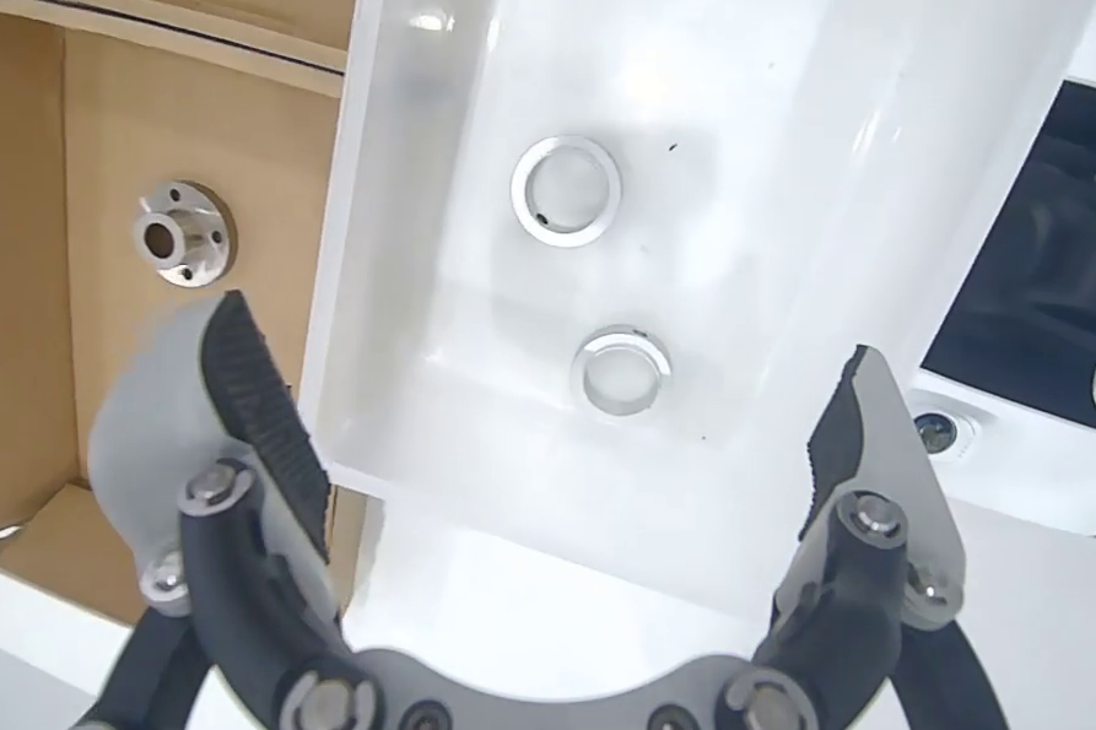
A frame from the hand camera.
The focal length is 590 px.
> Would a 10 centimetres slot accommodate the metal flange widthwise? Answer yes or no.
Yes
